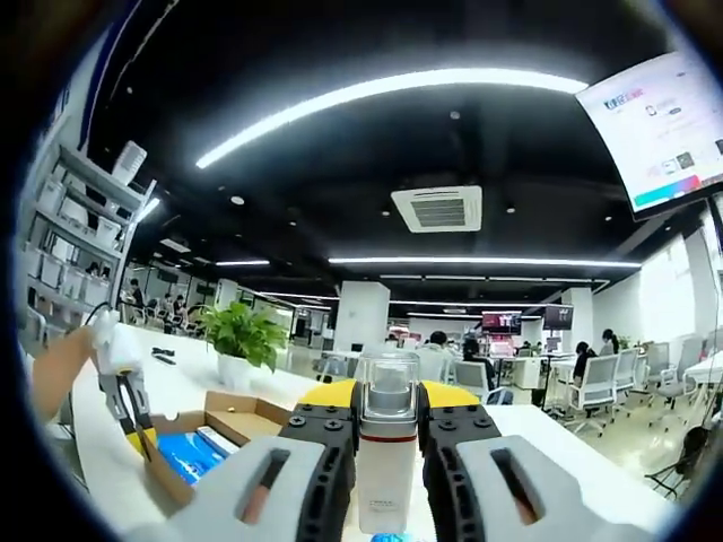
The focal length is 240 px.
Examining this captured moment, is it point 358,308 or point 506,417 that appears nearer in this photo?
point 506,417

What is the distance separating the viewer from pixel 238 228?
383.1cm

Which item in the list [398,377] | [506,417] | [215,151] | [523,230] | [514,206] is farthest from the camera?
[523,230]

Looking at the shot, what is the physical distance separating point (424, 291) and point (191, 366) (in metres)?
4.582

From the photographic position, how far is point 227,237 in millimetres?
4153

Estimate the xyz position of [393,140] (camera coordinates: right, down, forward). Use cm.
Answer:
(11.8, -125.5, 196.4)

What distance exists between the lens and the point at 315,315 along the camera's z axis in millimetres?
5171

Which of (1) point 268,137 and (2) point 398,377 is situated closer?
(2) point 398,377

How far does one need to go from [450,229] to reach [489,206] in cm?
62.5

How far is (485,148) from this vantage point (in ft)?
6.080

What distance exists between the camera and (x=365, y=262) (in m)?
4.665

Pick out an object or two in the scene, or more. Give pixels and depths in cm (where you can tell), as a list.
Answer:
- blue pack (186,455)
- white spray bottle (388,462): 8.6 cm
- potted plant (237,334): 72.3 cm
- shoe box (233,416): 32.8 cm

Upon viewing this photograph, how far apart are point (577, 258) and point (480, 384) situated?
10.254 feet

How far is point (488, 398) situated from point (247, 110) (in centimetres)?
378.7

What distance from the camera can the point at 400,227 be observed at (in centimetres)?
335.2

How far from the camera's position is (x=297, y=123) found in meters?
1.826

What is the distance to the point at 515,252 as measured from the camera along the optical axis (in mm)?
3484

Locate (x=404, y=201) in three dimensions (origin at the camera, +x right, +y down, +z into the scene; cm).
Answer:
(26.7, -82.0, 255.0)
